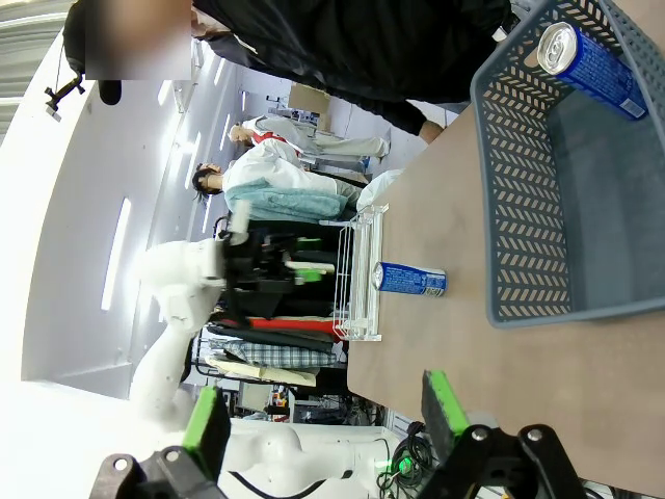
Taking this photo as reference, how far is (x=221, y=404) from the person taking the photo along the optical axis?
126 mm

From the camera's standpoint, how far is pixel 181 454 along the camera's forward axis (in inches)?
3.49

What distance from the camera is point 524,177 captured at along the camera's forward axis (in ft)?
1.297

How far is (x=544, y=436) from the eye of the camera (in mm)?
86

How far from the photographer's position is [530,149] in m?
0.397

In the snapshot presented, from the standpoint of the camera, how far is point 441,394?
0.387ft

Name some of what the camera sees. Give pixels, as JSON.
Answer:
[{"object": "basket", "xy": [521, 209]}, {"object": "standing can", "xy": [411, 279]}]

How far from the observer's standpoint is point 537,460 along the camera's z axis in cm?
7.8

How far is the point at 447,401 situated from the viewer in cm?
11.3
